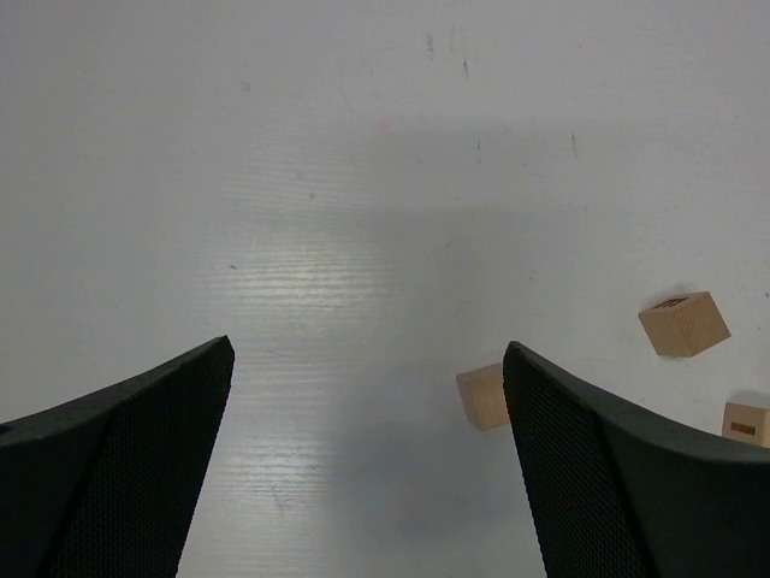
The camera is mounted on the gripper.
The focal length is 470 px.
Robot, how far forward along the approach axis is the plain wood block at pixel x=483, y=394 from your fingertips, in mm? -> approximately 42 mm
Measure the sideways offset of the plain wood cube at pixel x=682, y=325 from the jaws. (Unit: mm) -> 179 mm right
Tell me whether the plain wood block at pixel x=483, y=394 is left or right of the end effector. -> right
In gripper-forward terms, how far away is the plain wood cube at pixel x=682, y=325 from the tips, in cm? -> approximately 8 cm
